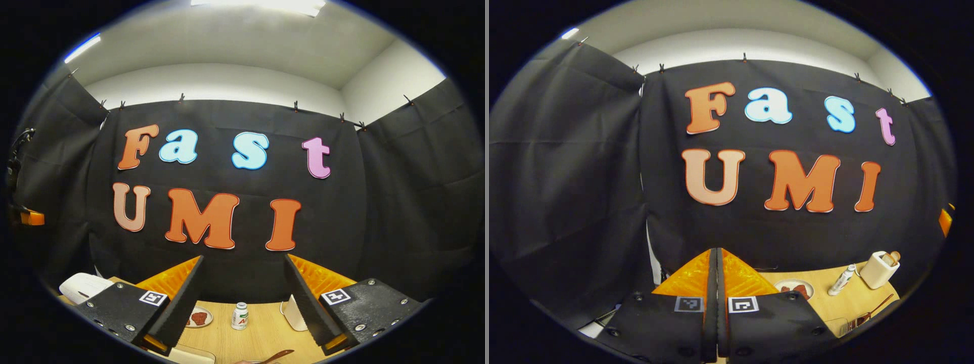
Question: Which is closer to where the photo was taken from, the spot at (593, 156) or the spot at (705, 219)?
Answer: spot at (593, 156)

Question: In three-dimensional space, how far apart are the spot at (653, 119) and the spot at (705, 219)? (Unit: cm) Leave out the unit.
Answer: 74.8

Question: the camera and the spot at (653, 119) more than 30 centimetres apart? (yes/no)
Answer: Yes

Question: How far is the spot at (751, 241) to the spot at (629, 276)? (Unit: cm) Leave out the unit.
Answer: 79.0

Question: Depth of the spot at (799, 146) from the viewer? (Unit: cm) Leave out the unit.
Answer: 68.4

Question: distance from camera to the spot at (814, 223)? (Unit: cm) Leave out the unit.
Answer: 69.3

